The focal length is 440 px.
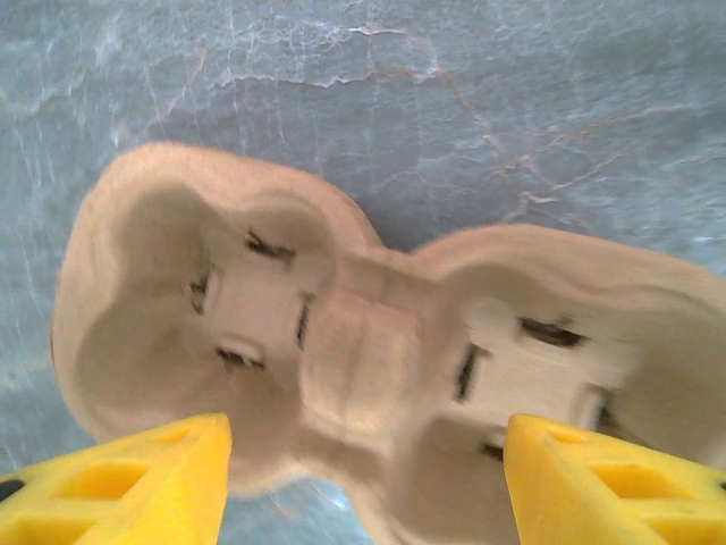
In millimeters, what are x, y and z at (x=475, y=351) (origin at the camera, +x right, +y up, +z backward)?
(38, -29, -154)

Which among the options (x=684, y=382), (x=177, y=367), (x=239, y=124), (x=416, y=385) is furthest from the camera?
(x=239, y=124)

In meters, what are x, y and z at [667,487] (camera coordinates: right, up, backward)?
(0.045, -0.033, -0.066)

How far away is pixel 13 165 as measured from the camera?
226 millimetres

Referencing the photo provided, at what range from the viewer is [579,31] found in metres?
0.17

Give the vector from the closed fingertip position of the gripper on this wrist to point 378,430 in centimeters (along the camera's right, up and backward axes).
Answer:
(0.3, -1.2, -3.5)

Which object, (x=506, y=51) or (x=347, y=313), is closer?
(x=347, y=313)

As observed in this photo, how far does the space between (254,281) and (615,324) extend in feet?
0.42

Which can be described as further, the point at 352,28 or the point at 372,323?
the point at 352,28

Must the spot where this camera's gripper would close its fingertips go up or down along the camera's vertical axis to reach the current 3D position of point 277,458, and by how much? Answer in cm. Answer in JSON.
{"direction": "down", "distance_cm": 2.4}

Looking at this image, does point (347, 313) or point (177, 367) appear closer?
point (347, 313)

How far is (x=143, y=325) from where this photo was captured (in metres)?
0.17

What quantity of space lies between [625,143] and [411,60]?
0.304 ft

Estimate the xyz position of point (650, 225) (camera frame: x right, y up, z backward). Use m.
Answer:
(0.111, 0.017, -0.173)

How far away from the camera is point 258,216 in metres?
0.14

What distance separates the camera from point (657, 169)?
0.563 ft

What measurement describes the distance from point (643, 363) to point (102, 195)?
6.93 inches

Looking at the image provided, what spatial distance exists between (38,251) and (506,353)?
233 millimetres

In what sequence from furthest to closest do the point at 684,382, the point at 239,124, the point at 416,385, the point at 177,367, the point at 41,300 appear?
1. the point at 41,300
2. the point at 239,124
3. the point at 177,367
4. the point at 416,385
5. the point at 684,382

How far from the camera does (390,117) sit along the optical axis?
18.9 cm

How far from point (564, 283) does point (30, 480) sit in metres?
0.12

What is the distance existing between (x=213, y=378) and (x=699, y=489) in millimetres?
158

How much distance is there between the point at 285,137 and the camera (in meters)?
0.20

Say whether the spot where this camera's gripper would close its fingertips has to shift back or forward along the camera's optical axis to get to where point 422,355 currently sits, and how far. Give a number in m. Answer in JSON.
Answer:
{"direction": "forward", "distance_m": 0.041}

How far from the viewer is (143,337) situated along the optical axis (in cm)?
16.7

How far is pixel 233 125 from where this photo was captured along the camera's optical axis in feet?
0.67

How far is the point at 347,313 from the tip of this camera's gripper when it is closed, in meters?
0.05
